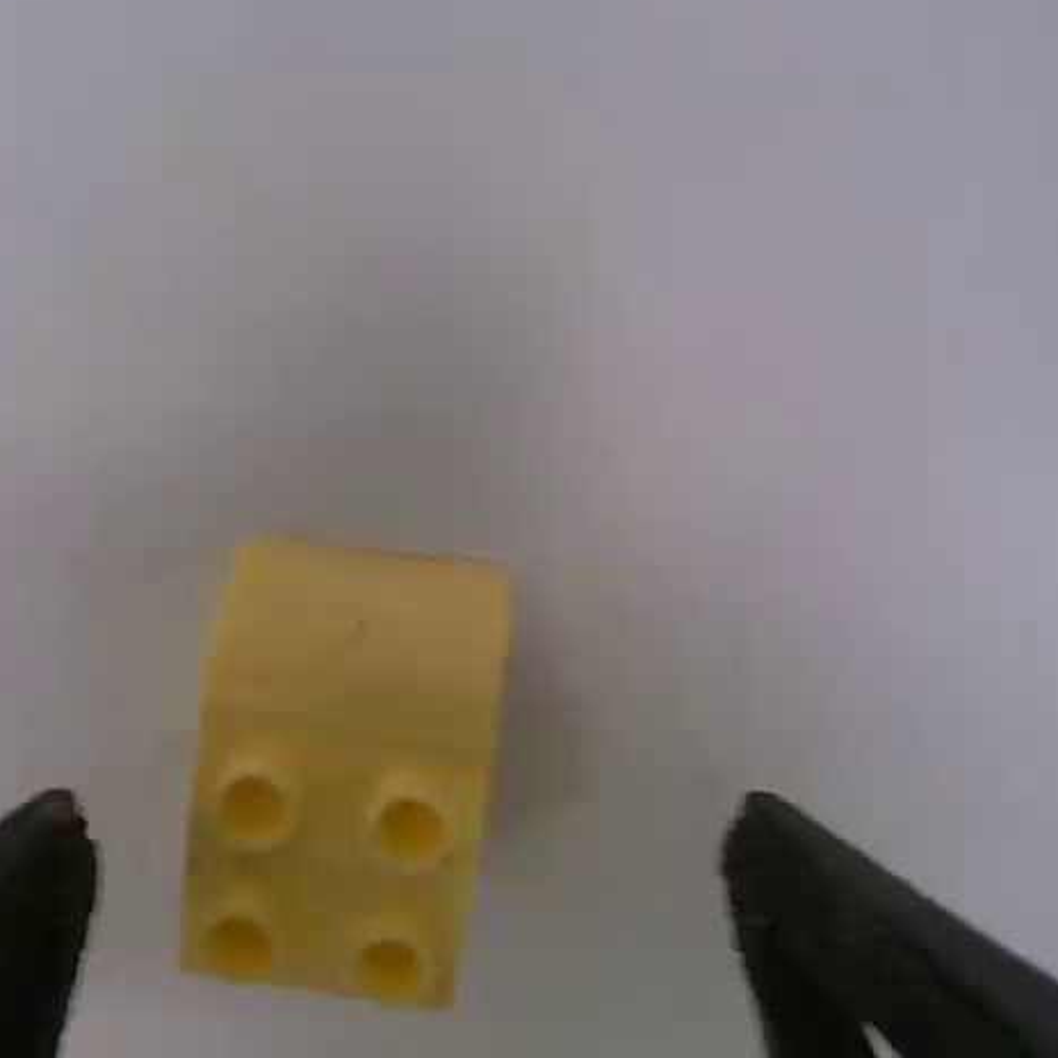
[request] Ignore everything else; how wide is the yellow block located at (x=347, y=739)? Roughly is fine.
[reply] 3 cm
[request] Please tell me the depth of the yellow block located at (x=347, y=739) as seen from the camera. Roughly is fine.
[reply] 8 cm
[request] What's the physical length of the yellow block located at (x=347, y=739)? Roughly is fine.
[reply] 4 cm
